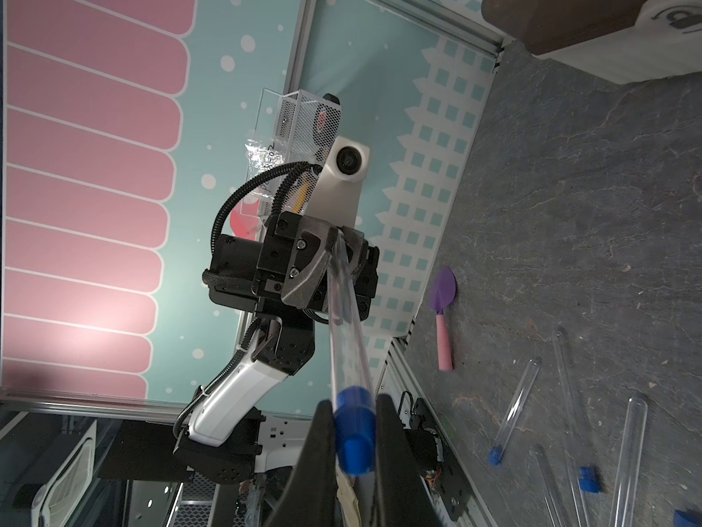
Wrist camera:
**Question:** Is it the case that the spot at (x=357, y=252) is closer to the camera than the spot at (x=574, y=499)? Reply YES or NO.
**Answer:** YES

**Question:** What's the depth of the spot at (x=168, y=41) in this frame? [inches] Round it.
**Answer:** 23 inches

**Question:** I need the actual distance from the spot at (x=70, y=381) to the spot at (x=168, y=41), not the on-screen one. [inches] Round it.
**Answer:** 30 inches

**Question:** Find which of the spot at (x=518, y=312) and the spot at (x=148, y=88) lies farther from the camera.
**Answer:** the spot at (x=148, y=88)

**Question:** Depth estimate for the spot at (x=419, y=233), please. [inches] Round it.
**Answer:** 31 inches

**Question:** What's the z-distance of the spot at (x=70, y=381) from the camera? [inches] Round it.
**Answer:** 29 inches

